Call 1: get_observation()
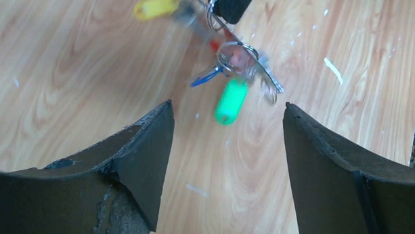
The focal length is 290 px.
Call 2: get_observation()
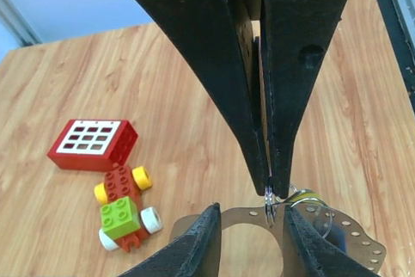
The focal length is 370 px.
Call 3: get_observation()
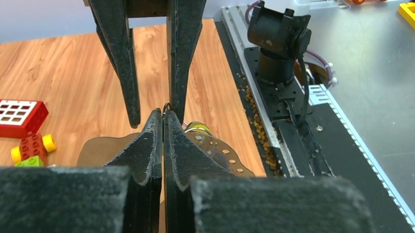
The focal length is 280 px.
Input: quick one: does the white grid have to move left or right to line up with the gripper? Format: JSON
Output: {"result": "right"}
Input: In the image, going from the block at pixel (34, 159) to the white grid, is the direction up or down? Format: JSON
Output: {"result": "up"}
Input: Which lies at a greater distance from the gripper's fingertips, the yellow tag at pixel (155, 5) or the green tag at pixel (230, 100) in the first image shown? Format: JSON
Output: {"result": "yellow tag"}
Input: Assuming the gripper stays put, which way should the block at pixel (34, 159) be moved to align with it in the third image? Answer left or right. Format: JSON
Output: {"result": "right"}
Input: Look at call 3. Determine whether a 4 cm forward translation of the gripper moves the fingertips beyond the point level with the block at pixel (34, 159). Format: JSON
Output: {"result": false}
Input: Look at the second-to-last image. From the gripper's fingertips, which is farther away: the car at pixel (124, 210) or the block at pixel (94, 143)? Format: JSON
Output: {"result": "block"}
